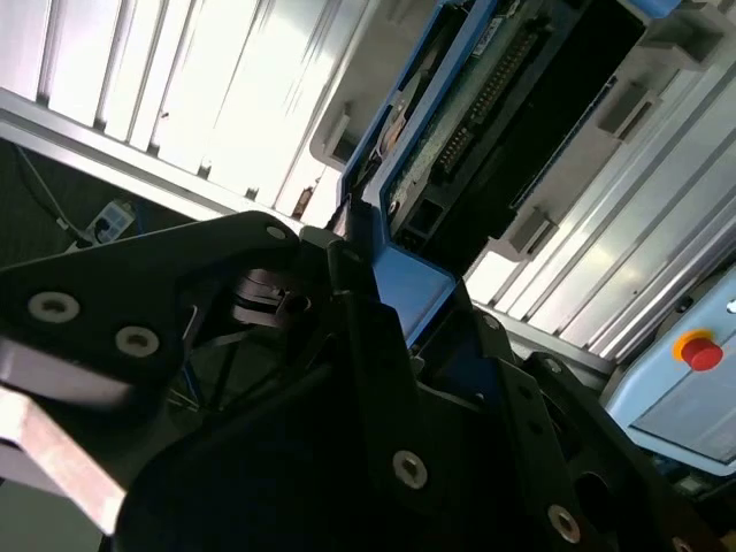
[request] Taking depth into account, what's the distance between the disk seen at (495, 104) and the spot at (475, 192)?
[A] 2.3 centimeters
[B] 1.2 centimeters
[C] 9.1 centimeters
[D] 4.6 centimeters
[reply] [A]
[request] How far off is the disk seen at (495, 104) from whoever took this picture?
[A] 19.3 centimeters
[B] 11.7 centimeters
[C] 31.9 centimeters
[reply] [B]
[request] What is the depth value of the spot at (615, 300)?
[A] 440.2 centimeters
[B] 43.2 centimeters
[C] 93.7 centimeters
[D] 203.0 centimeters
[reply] [B]
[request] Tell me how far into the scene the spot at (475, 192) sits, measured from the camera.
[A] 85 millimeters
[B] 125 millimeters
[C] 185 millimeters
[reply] [B]
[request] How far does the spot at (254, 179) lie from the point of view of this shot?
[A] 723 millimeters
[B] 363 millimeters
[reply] [B]
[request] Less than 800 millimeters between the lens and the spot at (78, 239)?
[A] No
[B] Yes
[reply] [A]
